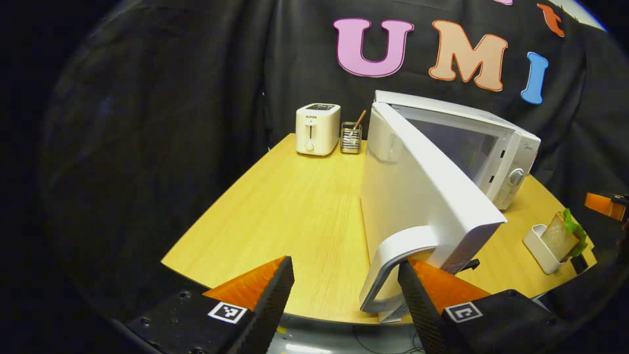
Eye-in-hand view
camera-to-surface at [218, 270] distance: 29.1 centimeters.
camera-to-surface at [281, 149] distance: 74.6 centimeters.
camera-to-surface at [305, 296] distance: 26.0 centimeters.
camera-to-surface at [482, 123] distance: 31.6 centimeters.
camera-to-surface at [324, 153] distance: 68.3 centimeters.
camera-to-surface at [423, 63] distance: 61.0 centimeters.
estimated depth of the surface at [357, 43]: 65.2 centimeters.
